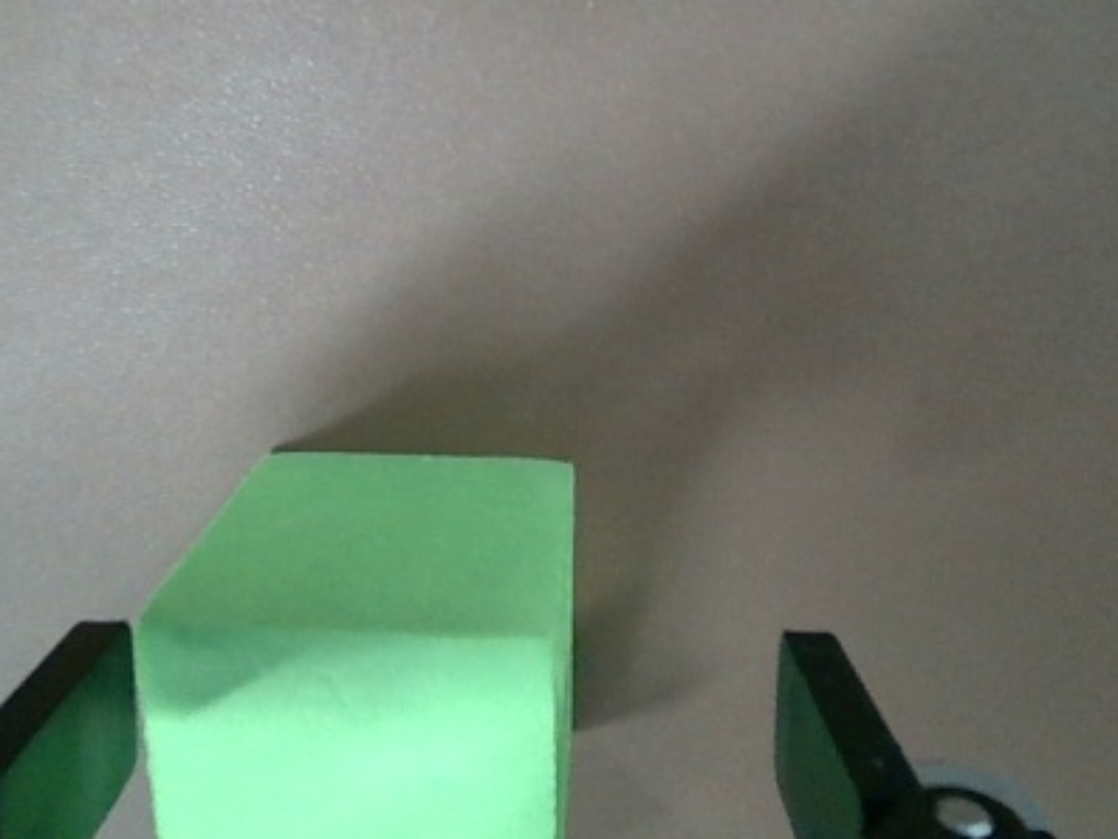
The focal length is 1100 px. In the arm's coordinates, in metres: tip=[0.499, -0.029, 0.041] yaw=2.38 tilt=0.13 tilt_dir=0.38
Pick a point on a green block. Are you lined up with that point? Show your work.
Green block: pixel (357, 653)
Where the gripper would land: (456, 686)
Offset right in the image ≈ -0.012 m
Offset up in the image ≈ 0.012 m
Image right, in the arm's axes = (cos(yaw), sin(yaw)) = (cos(2.38), sin(2.38)) = (-0.724, 0.690)
Image up, in the arm's axes = (-sin(yaw), cos(yaw)) = (-0.690, -0.724)
Move = offset right × image right + offset up × image up = -0.012 × (-0.724, 0.690) + 0.012 × (-0.690, -0.724) = (0.000, -0.017) m
Goal = tip + move = (0.499, -0.029) + (0.000, -0.017) = (0.499, -0.046) m
Length of the move = √(0.000² + (-0.017)²) = 0.017 m
Lined up (within 0.02 m)? 0.017 < 0.02, so yes
